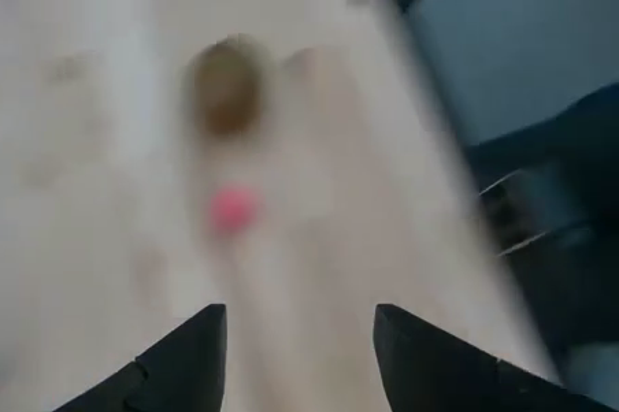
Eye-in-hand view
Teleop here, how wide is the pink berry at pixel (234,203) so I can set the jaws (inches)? 1.2 in
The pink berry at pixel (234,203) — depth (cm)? 30.7 cm
